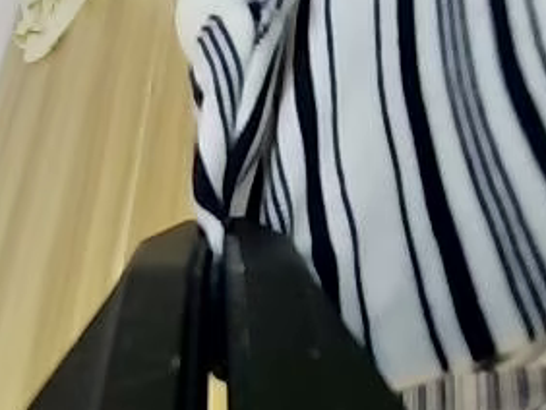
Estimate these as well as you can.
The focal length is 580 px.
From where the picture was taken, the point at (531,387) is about 14 centimetres away.
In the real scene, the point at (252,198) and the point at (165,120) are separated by 30 centimetres, point to point.
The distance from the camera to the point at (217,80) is 10 centimetres.
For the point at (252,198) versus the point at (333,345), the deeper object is the point at (252,198).
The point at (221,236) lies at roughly 9 centimetres from the camera.
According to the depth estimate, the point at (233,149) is 10 centimetres from the camera.
